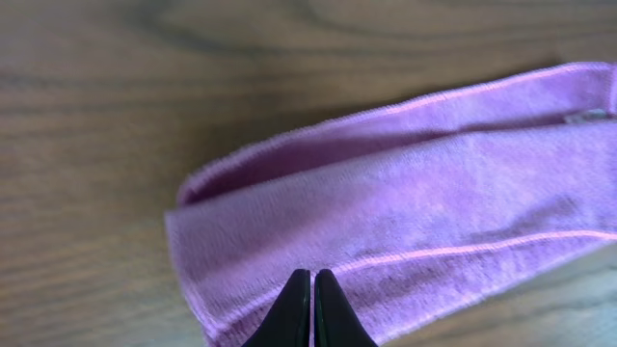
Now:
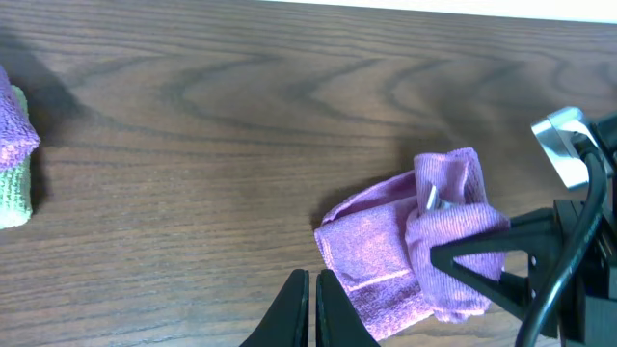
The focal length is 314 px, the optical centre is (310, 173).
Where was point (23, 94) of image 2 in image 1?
out of view
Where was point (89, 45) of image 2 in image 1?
out of view
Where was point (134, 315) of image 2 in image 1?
out of view
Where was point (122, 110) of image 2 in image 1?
out of view
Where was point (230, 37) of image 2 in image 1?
out of view
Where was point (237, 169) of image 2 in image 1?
[28, 160]
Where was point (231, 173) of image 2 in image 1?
[16, 170]
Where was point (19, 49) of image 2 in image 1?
out of view
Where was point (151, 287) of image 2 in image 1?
out of view
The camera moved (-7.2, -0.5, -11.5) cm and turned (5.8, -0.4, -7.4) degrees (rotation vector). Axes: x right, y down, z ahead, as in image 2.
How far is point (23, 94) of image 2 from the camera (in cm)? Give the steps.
Same point in image 1: out of view, so can't triangulate
Depth ~ 23.8 cm
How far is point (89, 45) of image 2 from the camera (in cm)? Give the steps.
Same point in image 1: out of view, so can't triangulate
Depth ~ 25.9 cm
